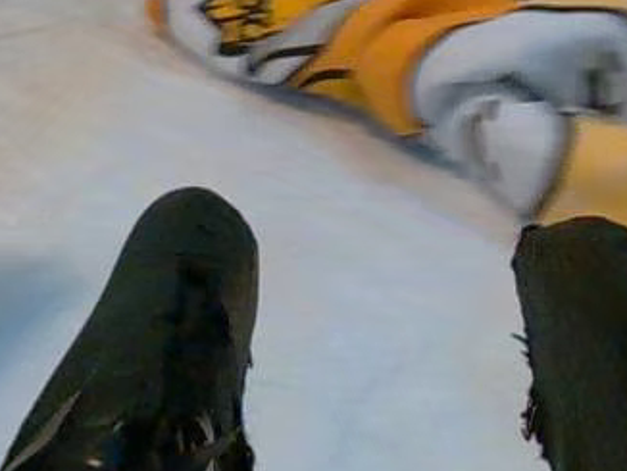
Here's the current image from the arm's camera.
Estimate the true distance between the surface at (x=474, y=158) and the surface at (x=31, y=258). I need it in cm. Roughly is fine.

approx. 24 centimeters

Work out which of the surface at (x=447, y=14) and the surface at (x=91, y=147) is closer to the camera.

the surface at (x=447, y=14)

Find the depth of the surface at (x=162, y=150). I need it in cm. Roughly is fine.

approx. 47 centimeters

